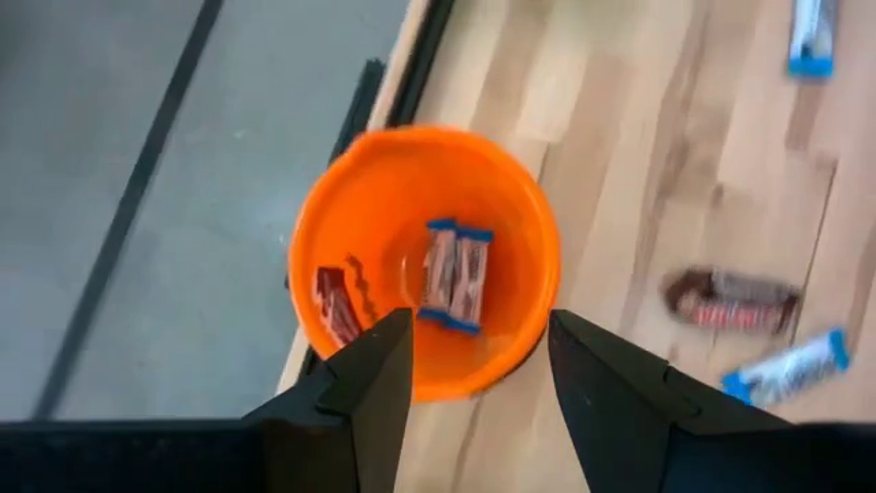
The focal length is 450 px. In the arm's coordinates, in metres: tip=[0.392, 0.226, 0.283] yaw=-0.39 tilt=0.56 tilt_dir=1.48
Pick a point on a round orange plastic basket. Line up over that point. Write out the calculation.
Round orange plastic basket: pixel (415, 175)
Going straight down, the gripper lands at: (510, 332)
Gap right in the image: about -0.067 m
Gap up in the image: about 0.112 m
Image right, in the arm's axes = (cos(yaw), sin(yaw)) = (cos(-0.39), sin(-0.39)) = (0.925, -0.380)
Image up, in the arm's axes = (-sin(yaw), cos(yaw)) = (0.380, 0.925)
Move = gap right * image right + gap up * image up = -0.067 * (0.925, -0.380) + 0.112 * (0.380, 0.925) = (-0.019, 0.129) m
New position = tip + move = (0.392, 0.226) + (-0.019, 0.129) = (0.373, 0.355) m
Distance to move = sqrt((-0.019)^2 + 0.129^2) = 0.130 m
Lined up to begin with (within 0.02 m)? 0.130 >= 0.02, so no
